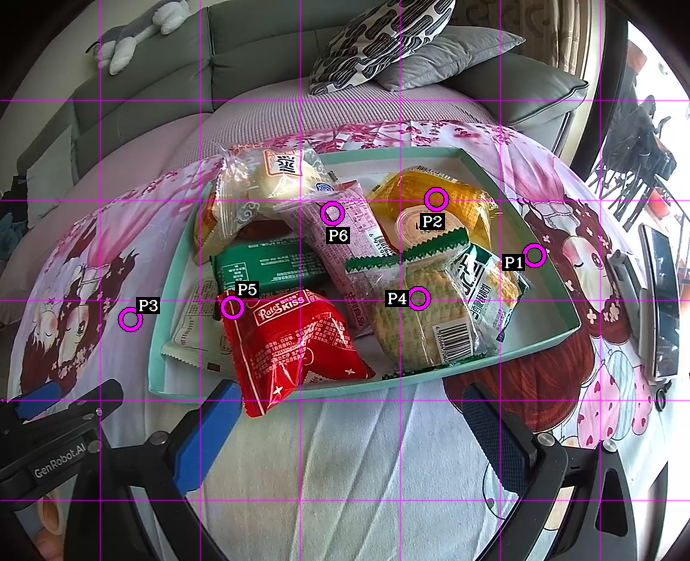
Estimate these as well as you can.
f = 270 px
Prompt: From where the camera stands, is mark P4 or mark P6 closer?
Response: mark P4

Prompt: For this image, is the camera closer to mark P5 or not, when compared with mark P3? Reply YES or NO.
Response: YES

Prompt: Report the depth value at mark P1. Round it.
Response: 17 cm

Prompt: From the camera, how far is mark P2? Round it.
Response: 18 cm

